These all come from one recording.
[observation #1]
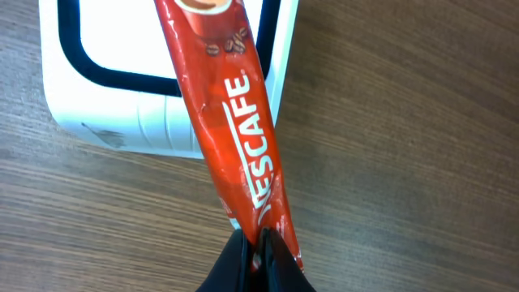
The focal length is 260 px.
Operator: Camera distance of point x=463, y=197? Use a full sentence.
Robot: In this image, the depth of point x=463, y=197 is roughly 7.9 in.
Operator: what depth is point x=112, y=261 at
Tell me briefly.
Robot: Point x=112, y=261 appears at a camera distance of 5.9 in.
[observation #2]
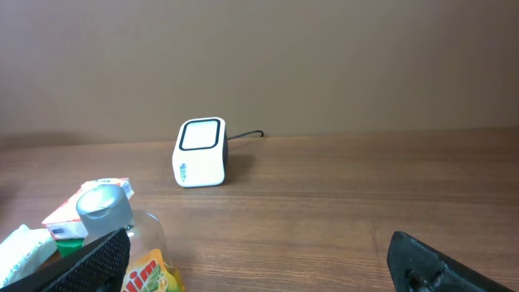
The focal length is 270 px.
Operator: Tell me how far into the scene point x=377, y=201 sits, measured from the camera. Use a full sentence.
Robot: The estimated depth of point x=377, y=201 from the camera is 15.3 in.
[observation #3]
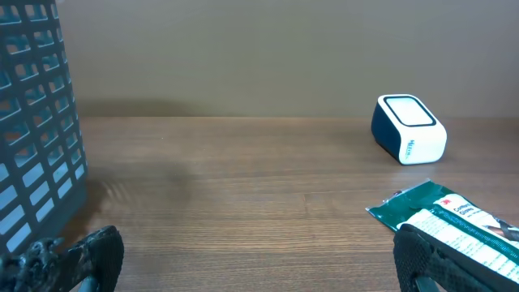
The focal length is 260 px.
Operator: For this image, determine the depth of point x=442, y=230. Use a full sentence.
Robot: From where the picture was taken, point x=442, y=230 is about 12.1 in away.
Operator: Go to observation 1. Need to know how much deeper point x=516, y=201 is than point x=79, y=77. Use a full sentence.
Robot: Compared with point x=79, y=77, point x=516, y=201 is farther from the lens by 4.6 in.
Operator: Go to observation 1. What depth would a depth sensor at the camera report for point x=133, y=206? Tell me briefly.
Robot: Point x=133, y=206 appears at a camera distance of 6.1 in.
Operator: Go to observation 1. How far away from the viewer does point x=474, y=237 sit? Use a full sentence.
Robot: Relative to the camera, point x=474, y=237 sits at a depth of 7.9 in.
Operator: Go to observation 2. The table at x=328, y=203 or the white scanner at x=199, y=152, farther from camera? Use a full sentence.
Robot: Checking the table at x=328, y=203 against the white scanner at x=199, y=152, the farther from the camera turns out to be the white scanner.
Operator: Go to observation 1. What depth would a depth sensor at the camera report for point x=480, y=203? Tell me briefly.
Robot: Point x=480, y=203 appears at a camera distance of 8.0 in.
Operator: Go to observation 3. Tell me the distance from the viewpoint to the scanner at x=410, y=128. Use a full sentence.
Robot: The distance between the lens and the scanner at x=410, y=128 is 17.4 in.
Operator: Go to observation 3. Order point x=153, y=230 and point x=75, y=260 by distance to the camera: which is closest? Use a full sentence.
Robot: Of point x=153, y=230 and point x=75, y=260, nearest the camera position is point x=75, y=260.
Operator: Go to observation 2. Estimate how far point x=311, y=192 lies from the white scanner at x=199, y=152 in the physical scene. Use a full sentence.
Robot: A string stretched from the white scanner at x=199, y=152 to point x=311, y=192 would measure 7.7 in.
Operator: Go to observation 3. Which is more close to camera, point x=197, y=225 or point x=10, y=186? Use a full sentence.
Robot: Looking at point x=197, y=225 and point x=10, y=186, what sits nearer the lens is point x=10, y=186.
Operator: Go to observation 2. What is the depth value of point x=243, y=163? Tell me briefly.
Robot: The distance from the camera to point x=243, y=163 is 21.1 in.
